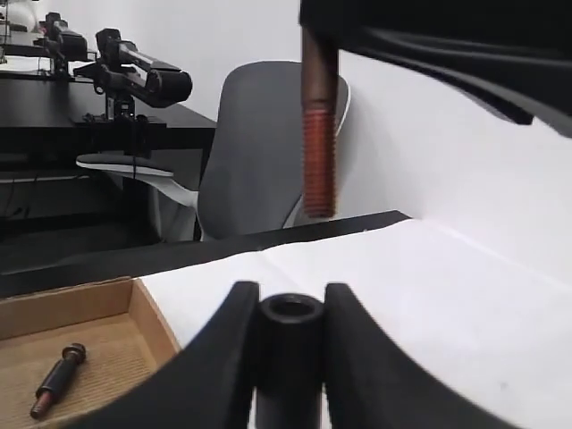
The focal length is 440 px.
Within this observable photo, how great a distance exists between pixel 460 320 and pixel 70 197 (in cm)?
210.6

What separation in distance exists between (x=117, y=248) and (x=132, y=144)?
0.872m

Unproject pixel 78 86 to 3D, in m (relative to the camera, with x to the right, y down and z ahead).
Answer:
(-0.841, -0.441, 1.795)

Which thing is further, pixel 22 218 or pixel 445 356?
pixel 22 218

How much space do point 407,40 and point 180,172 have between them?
4.491 ft

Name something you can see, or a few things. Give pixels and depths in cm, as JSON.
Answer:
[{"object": "upright sleeve", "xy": [290, 358], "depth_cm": 9.8}, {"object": "bolt", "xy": [319, 134], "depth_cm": 11.0}]

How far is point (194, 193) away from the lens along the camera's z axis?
1331 millimetres

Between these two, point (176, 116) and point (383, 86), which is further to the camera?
point (176, 116)

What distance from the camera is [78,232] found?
80.90 inches

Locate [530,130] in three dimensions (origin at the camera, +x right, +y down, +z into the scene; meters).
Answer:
(0.383, -0.102, 0.701)

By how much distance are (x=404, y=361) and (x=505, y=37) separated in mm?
71

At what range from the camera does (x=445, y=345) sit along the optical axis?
1.641ft

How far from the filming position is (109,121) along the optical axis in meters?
1.236

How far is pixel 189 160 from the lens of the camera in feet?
4.680

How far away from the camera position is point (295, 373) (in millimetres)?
98

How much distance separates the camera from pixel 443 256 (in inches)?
28.62

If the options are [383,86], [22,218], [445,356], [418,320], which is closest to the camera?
[445,356]

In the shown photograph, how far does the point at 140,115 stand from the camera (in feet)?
4.328
